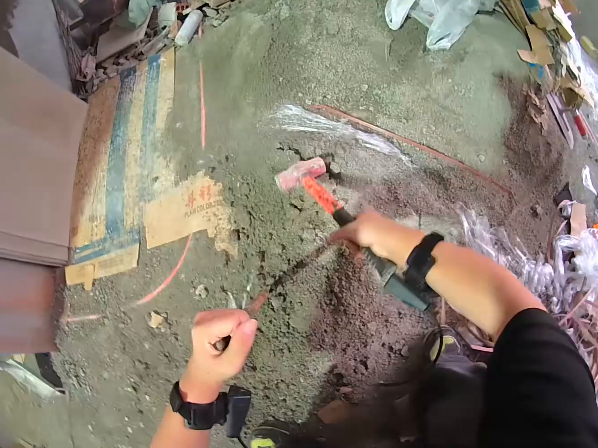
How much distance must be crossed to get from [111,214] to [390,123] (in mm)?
948

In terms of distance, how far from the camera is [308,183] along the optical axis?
0.554m

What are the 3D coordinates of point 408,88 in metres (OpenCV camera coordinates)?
(0.311, -0.393, 0.684)

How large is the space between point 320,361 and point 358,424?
0.210 m

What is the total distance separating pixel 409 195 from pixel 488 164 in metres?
0.315

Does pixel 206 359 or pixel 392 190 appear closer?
pixel 206 359

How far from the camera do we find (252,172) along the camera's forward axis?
0.708 meters

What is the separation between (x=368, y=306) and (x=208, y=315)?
412 mm

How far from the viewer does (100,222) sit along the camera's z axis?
2.664ft

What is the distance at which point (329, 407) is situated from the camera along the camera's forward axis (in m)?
0.567

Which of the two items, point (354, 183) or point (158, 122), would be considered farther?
point (158, 122)

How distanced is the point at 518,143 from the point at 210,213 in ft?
3.111

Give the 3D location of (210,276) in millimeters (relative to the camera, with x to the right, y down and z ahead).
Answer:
(-229, 135, 683)

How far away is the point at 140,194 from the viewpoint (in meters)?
0.797

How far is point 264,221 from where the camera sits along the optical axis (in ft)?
2.179

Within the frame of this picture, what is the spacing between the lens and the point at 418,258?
33.4cm

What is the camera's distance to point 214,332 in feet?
0.791

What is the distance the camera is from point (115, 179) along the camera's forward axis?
842mm

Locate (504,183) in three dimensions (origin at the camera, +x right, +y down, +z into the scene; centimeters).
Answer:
(60.3, -12.3, 64.0)

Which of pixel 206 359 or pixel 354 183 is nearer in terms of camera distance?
pixel 206 359

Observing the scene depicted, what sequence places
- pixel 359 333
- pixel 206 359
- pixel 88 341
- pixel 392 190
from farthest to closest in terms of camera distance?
1. pixel 88 341
2. pixel 392 190
3. pixel 359 333
4. pixel 206 359

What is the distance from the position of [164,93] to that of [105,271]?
0.688 metres

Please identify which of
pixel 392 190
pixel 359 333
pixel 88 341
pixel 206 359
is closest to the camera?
pixel 206 359
